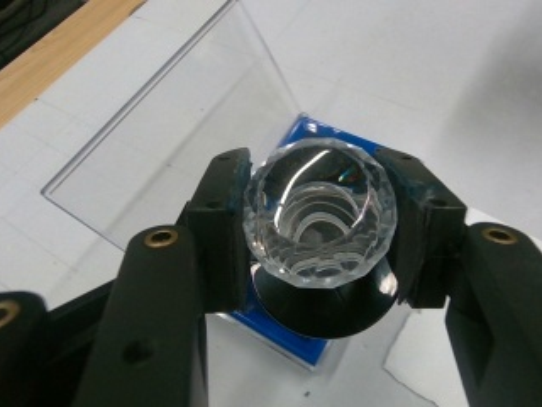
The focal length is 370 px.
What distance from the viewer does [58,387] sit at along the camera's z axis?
2.53 inches

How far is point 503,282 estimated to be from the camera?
61 millimetres

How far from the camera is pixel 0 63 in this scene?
148.8 centimetres

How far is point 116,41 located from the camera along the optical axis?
0.343 metres

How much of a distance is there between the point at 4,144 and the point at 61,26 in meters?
0.175

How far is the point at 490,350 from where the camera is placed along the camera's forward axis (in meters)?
0.063

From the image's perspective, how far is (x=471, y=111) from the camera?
0.247m

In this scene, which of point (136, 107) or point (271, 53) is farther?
point (271, 53)

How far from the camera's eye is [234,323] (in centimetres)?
20.1

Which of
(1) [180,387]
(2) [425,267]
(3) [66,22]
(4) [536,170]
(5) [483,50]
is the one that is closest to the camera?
(1) [180,387]

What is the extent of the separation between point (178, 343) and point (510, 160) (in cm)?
24.3

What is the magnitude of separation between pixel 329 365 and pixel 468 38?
26.6 centimetres

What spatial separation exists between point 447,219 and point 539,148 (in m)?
0.204

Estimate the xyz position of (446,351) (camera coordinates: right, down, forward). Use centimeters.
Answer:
(8.8, 7.5, 17.9)

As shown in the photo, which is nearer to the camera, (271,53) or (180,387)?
(180,387)

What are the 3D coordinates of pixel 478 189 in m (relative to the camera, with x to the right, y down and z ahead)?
(0.128, -0.009, 0.218)

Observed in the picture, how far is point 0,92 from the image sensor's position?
360 mm
